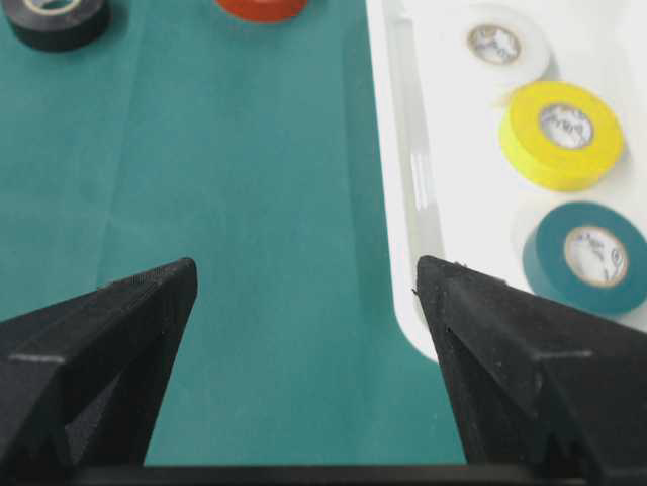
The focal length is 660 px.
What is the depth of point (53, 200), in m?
0.369
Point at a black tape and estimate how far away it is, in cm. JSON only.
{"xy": [71, 29], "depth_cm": 40.4}
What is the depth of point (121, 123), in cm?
39.7
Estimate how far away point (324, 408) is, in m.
0.329
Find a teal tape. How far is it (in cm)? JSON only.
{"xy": [584, 230], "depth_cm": 37.2}
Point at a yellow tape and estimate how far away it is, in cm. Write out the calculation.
Pixel: (562, 141)
Opposite edges: (506, 116), (617, 158)
Size in the image = √((617 − 506)² + (158 − 116)²) = 119 px
Real size ≈ 7.1 cm
Depth = focal length × real size ÷ size in the image = 660 × 7.1 ÷ 119 = 39.4 cm
